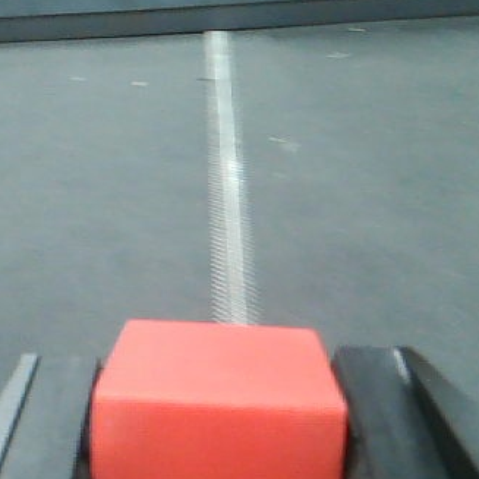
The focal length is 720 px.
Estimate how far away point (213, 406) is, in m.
0.092
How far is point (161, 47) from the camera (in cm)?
101.7
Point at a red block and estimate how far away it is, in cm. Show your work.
Position in the image: (218, 421)
Endpoints: (91, 449), (343, 449)
Apparent size = 343 - 91 = 252 px
Actual size ≈ 3.2 cm
Depth = focal length × actual size / apparent size = 720 × 3.2 / 252 = 9.1 cm
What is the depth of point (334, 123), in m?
0.778
